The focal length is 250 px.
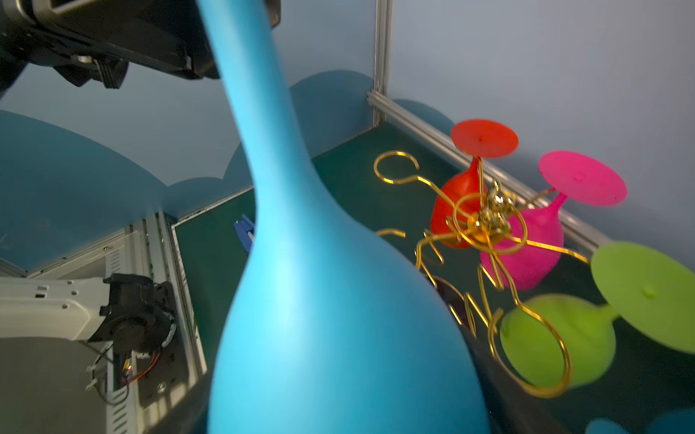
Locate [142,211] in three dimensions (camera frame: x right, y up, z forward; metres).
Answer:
(-0.531, 0.015, 0.648)

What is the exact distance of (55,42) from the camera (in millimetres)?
137

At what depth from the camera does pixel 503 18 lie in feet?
1.462

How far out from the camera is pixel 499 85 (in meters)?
0.513

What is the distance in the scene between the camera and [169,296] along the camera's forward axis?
51.9 centimetres

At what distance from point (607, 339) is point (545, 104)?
0.407 meters

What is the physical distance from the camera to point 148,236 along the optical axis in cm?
63.1

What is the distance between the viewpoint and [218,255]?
0.585 meters

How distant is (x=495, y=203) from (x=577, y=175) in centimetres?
11.7

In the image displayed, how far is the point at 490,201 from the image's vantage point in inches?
8.76

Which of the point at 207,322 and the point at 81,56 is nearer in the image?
the point at 81,56

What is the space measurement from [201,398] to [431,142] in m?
0.707

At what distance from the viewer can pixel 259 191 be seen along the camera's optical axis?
0.064 meters

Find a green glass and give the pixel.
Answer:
[556,340]

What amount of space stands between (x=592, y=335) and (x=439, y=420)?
0.275 meters

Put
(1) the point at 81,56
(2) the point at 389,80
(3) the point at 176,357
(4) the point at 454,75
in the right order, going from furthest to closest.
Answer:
(2) the point at 389,80 → (4) the point at 454,75 → (3) the point at 176,357 → (1) the point at 81,56

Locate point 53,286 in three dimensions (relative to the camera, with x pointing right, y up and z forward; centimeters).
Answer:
(-38.2, -8.4, 33.4)

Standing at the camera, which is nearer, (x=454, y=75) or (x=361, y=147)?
(x=454, y=75)
